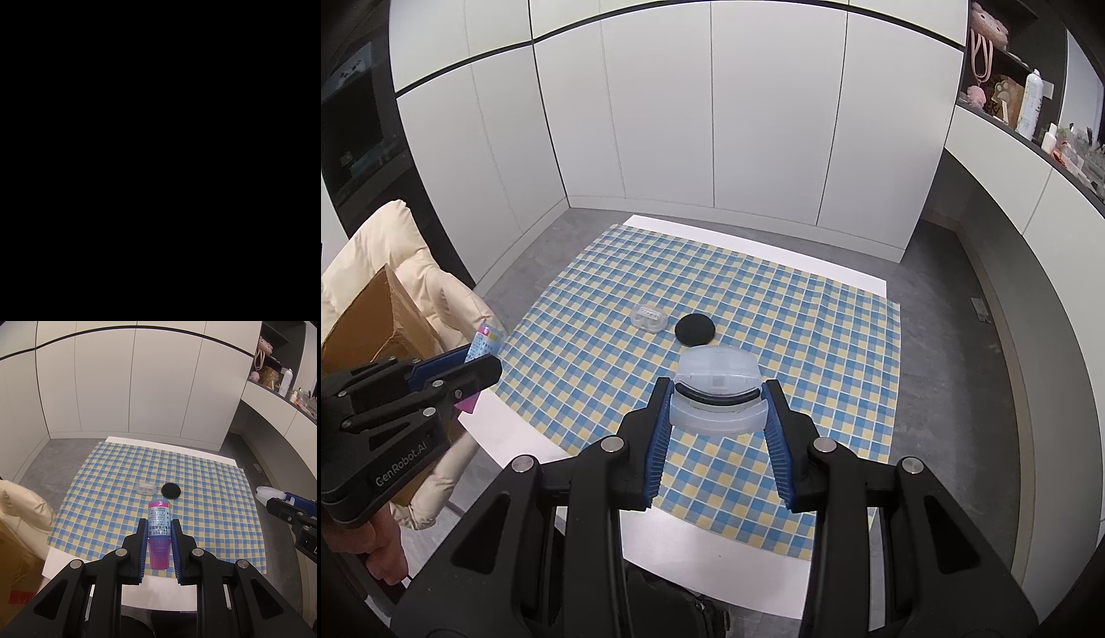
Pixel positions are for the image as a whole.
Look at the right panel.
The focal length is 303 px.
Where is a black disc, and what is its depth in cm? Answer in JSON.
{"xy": [694, 330], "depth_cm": 42.2}
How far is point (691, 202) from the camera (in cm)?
136.4
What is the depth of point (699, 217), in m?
1.403
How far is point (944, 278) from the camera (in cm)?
116.4
